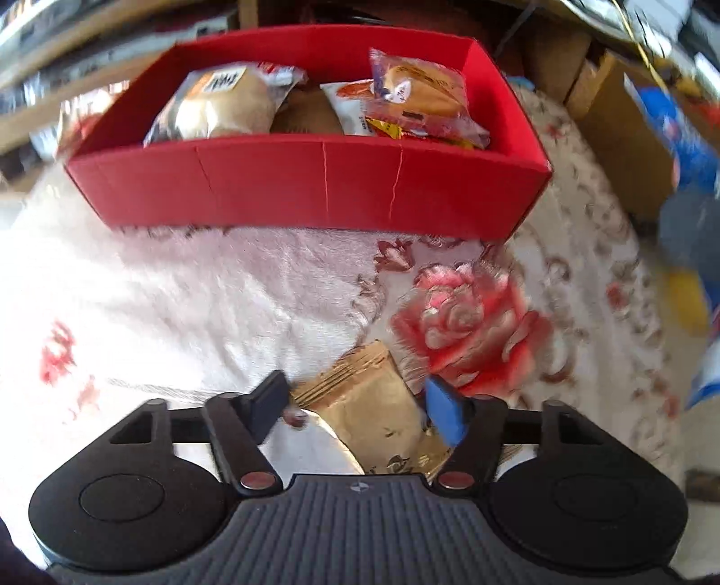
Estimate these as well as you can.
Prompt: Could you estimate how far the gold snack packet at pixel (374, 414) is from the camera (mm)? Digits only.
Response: 140

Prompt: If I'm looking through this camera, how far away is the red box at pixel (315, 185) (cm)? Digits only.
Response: 15.8

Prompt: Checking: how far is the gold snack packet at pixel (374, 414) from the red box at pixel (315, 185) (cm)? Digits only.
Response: 11.2

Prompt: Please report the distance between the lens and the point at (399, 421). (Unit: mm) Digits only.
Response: 140

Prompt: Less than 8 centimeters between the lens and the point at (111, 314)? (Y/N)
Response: N

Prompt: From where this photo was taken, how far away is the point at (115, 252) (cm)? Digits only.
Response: 18.2

